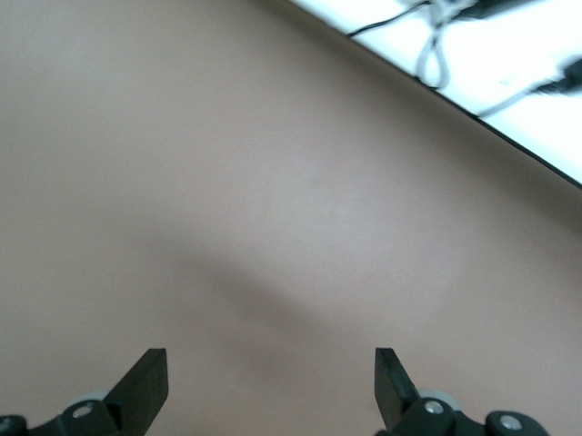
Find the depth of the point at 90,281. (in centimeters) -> 48.4 cm.
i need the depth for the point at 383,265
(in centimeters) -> 47.9 cm.
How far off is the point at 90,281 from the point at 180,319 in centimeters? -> 13.6 cm.
